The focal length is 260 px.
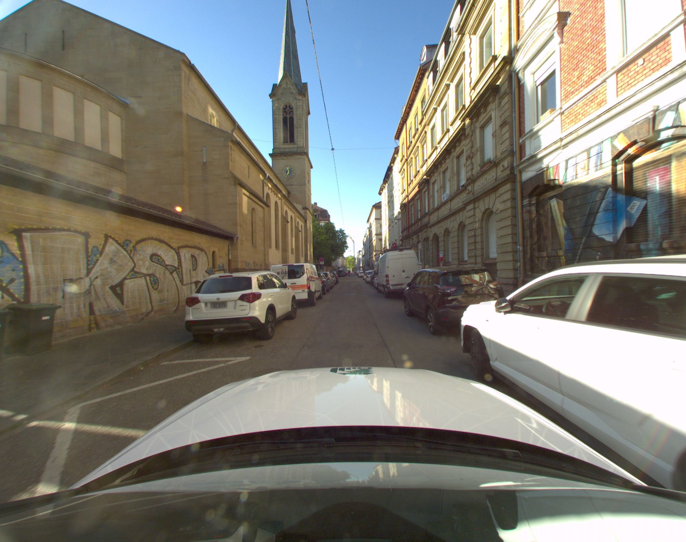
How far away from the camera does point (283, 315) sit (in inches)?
285

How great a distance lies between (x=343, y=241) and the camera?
186ft

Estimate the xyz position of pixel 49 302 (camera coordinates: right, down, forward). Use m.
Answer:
(-6.02, 0.66, 5.18)

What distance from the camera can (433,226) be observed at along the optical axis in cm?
1799

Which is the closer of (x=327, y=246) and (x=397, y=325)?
(x=397, y=325)

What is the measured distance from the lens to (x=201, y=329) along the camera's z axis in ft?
17.7

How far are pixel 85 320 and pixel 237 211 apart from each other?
893cm

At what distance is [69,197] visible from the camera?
5.99m

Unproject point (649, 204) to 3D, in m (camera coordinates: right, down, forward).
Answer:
(6.21, -1.31, 5.28)

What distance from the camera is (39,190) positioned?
541cm

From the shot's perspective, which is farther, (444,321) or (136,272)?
(136,272)

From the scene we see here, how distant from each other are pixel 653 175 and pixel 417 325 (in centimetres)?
579

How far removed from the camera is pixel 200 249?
11.2 m

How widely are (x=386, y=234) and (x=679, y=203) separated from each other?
36.5 metres

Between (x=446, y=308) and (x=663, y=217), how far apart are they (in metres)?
4.52

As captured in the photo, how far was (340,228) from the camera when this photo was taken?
56858mm

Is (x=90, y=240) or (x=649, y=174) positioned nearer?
(x=649, y=174)

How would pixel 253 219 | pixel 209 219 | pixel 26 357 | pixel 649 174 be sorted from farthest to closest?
pixel 253 219 → pixel 209 219 → pixel 649 174 → pixel 26 357

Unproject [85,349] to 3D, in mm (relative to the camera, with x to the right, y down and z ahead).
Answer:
(-5244, 1571, 5124)

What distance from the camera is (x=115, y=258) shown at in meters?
7.12

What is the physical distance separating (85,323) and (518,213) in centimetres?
1289

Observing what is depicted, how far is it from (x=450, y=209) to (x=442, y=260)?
10.8 ft

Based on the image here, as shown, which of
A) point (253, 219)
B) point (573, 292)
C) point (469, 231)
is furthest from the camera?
point (253, 219)
